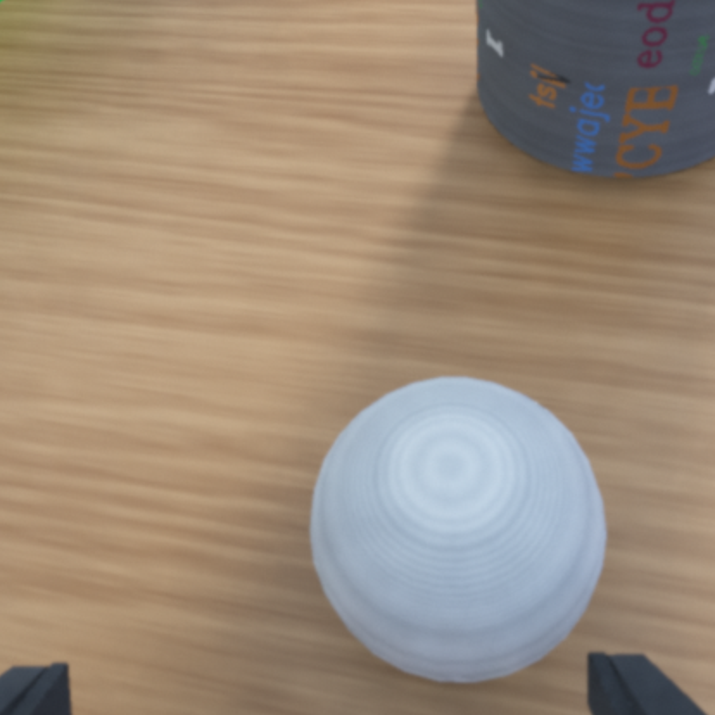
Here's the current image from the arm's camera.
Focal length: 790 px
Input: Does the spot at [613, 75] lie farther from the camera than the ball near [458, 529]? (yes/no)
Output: Yes
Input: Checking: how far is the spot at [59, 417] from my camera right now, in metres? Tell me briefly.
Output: From the viewpoint of this photo, the spot at [59, 417] is 0.163 metres away.
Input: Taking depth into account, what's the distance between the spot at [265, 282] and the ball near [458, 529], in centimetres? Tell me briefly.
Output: The distance separating the spot at [265, 282] and the ball near [458, 529] is roughly 9.0 centimetres.
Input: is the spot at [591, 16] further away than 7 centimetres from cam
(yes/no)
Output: Yes
